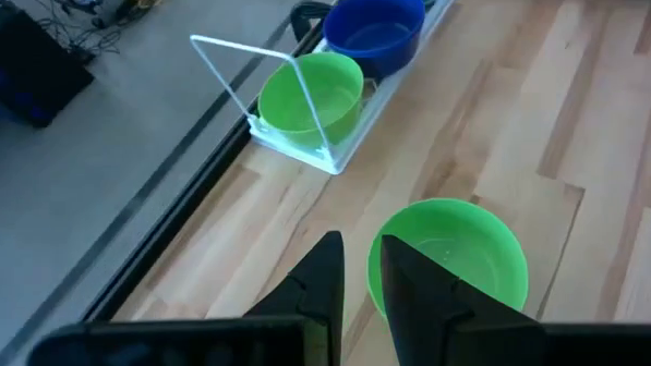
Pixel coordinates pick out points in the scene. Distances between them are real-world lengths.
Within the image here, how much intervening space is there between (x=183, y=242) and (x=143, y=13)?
9.187 feet

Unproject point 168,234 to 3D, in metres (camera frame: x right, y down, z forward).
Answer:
(-0.178, 0.059, 0.402)

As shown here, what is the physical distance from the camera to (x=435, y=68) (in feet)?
1.423

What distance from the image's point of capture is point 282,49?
76.86 inches

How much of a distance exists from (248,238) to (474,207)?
0.230 meters

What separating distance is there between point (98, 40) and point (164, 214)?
2.736 m

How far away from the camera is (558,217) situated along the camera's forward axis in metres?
0.306

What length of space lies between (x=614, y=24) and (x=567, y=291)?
325 millimetres

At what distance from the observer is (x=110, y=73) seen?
7.483 feet

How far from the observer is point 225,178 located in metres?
0.433

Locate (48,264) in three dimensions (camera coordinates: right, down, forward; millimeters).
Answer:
(-1256, 369, 1605)

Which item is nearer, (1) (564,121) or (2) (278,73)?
(1) (564,121)

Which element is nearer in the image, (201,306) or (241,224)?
(201,306)

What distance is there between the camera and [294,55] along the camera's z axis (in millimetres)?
487

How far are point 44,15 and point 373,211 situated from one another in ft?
10.479

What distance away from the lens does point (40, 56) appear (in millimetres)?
2017

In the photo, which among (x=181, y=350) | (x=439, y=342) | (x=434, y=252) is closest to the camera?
(x=181, y=350)

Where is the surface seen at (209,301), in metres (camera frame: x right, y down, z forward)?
(-0.116, 0.119, 0.355)

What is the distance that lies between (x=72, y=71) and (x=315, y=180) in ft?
7.982

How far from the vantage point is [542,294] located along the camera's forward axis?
279 millimetres

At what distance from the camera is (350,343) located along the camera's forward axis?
30.0 cm

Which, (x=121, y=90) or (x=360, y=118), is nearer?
(x=360, y=118)

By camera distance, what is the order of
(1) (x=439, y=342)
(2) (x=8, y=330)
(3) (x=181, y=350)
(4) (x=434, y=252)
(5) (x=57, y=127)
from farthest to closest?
(5) (x=57, y=127) → (2) (x=8, y=330) → (4) (x=434, y=252) → (1) (x=439, y=342) → (3) (x=181, y=350)
